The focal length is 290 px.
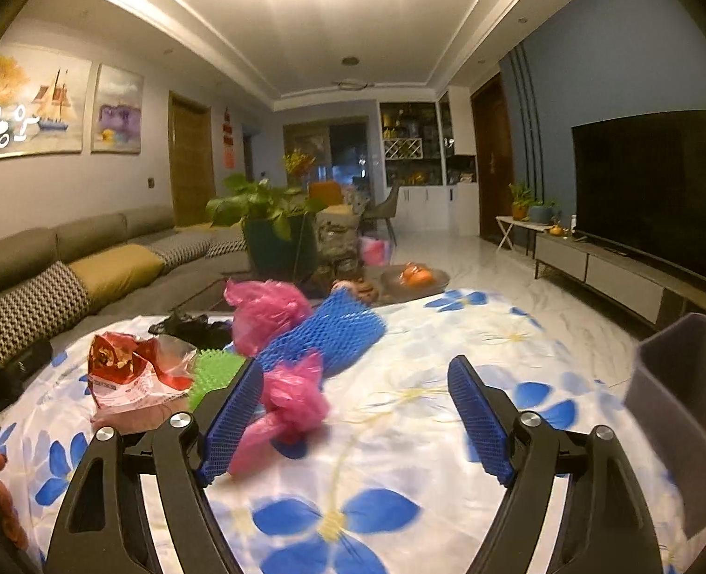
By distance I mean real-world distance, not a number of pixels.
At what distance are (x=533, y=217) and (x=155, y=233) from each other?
3.27m

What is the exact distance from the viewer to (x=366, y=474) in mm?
164

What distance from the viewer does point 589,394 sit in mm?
176

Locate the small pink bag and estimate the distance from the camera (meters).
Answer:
(290, 404), 0.188 meters

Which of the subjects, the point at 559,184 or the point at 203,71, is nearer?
the point at 559,184

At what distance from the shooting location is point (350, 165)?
187.40 inches

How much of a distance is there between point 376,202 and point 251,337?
4.80 m

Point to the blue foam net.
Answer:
(328,334)

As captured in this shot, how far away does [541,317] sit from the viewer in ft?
4.76

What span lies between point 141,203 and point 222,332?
8.054ft

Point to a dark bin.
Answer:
(682, 404)

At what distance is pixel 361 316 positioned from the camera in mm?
355

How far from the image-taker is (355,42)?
8.311ft

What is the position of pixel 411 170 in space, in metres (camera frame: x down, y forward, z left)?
(-2.027, 4.663, -1.012)

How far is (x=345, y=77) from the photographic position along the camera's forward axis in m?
3.61

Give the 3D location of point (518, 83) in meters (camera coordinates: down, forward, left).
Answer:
(-2.242, 2.187, -1.812)

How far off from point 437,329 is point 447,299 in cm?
9.6

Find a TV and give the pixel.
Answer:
[654, 180]

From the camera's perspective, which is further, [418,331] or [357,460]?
[418,331]

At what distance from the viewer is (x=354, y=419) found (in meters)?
0.22

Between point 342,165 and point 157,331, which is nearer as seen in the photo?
point 157,331
